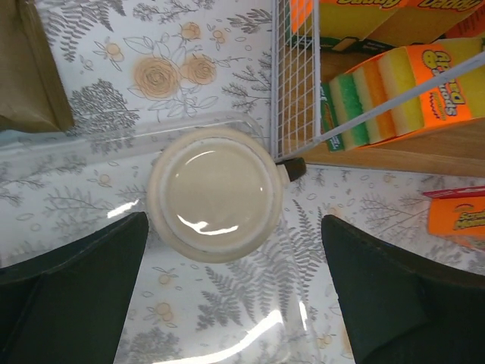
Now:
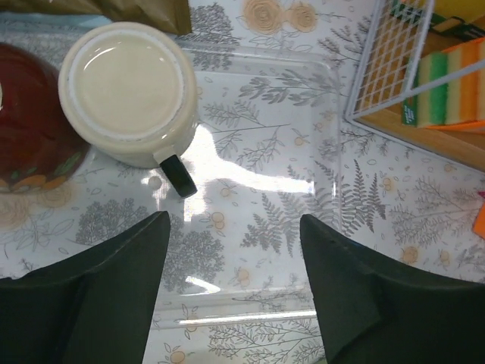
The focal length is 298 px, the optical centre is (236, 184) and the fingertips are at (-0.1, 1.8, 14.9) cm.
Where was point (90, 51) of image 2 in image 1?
out of view
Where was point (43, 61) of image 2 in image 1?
out of view
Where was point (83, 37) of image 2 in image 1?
out of view
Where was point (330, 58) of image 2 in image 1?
[239, 103]
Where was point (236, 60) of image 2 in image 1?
[139, 135]
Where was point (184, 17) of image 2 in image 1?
[63, 109]
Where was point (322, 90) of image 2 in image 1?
[242, 138]
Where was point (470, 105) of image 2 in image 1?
[387, 123]
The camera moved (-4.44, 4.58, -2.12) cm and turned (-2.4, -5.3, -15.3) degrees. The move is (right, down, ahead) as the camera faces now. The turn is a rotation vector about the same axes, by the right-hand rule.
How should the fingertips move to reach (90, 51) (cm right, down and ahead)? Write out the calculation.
Same point in image 1: out of view, so can't triangulate
Estimated depth ~ 17.4 cm
Right of the camera = (x - centre x) * depth / focal length = (90 - 236) * 17.4 / 298 = -8.5 cm
Down from the camera = (y - centre y) * depth / focal length = (51 - 184) * 17.4 / 298 = -7.8 cm
Offset = (right, down, depth) - fingertips = (-8.5, -7.8, 17.4) - (-0.1, 1.8, 14.9) = (-8.4, -9.6, 2.5) cm
Between the fingers? no
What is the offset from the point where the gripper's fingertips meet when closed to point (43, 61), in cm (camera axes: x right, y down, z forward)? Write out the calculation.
Same point in image 1: out of view, so can't triangulate
Estimated depth ~ 21.4 cm
Right of the camera ~ -14.1 cm
Down from the camera ~ -9.0 cm
Offset = (right, down, depth) - fingertips = (-14.1, -9.0, 21.4) - (-0.1, 1.8, 14.9) = (-14.0, -10.8, 6.5) cm
Between the fingers? no
